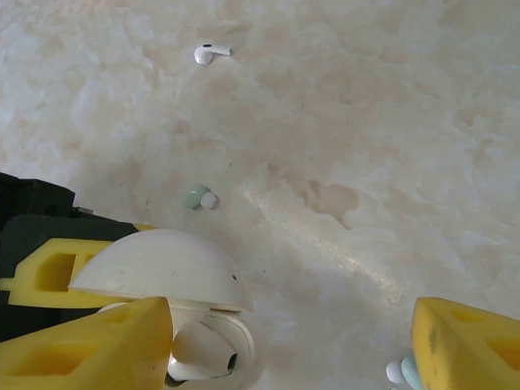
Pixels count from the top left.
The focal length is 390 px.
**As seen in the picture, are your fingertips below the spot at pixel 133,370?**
Nope.

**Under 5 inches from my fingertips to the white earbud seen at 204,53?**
Nope.

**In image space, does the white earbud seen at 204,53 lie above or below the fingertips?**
Above.

